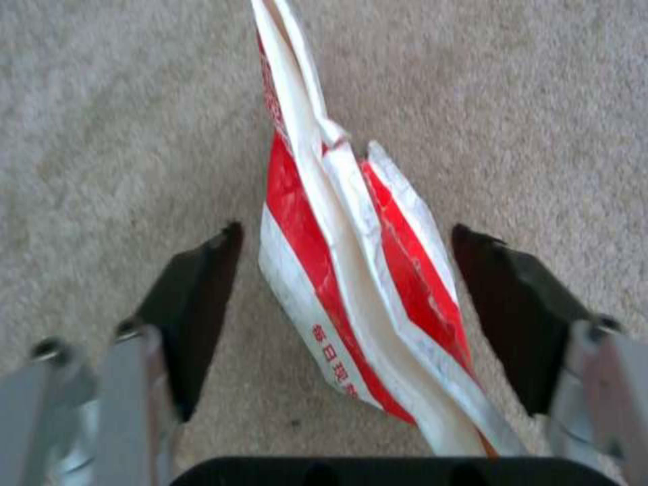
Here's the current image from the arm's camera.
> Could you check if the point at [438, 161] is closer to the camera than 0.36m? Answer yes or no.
Yes.
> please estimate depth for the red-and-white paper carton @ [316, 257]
0.144m.
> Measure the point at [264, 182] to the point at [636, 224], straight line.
0.210m.
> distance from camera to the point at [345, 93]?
0.186m.
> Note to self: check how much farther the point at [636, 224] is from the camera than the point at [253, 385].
0.032m.
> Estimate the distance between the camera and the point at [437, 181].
0.181m.
